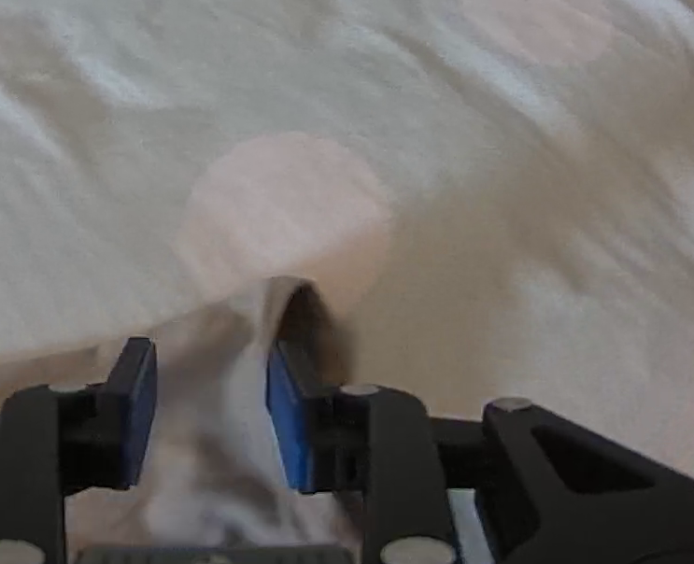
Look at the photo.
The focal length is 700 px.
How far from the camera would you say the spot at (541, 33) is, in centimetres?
Estimated at 27.2 centimetres.

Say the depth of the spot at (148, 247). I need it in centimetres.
22.2 centimetres, roughly.

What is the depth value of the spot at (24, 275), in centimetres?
21.6 centimetres, roughly.

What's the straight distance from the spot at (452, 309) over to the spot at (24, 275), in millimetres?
Estimated: 139 millimetres.

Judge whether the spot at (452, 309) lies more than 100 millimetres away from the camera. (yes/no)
Yes.

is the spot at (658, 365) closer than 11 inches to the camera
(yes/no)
Yes.

